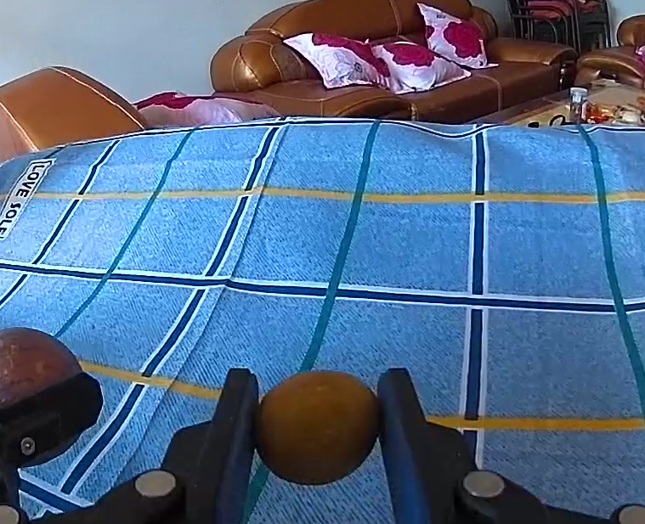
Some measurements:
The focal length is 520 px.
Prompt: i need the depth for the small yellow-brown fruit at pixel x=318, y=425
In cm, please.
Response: 10.7 centimeters

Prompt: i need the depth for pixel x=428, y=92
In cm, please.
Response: 230.7 centimeters

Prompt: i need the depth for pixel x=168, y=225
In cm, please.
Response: 35.3 centimeters

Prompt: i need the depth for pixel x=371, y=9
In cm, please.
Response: 270.6 centimeters

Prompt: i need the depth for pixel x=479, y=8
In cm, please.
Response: 343.0 centimeters

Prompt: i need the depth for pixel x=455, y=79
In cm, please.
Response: 246.9 centimeters

